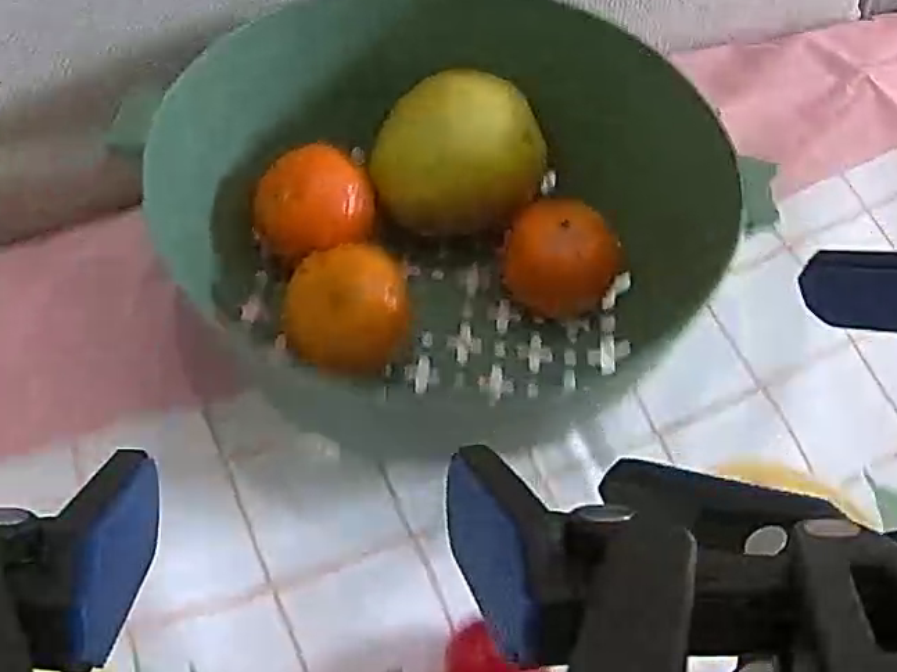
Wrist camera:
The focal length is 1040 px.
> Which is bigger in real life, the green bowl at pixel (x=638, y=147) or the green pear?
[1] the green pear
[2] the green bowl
2
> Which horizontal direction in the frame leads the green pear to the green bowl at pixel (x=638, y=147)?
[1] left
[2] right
2
